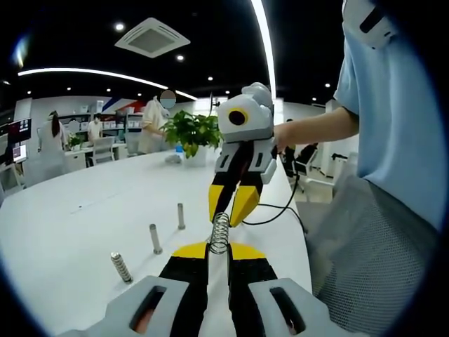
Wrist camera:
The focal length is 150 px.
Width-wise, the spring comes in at 16 millimeters.
